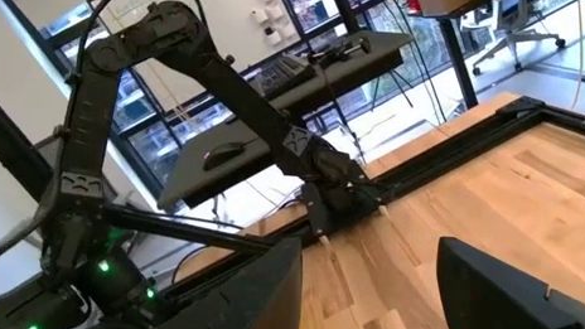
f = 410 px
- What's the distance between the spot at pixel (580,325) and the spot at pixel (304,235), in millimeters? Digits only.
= 629
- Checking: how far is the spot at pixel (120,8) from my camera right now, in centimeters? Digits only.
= 303.7
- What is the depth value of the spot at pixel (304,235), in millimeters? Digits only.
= 677
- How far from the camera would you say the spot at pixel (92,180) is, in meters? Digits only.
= 0.476
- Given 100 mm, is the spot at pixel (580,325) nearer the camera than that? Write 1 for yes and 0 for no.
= 1
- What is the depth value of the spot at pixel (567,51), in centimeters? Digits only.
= 282.3
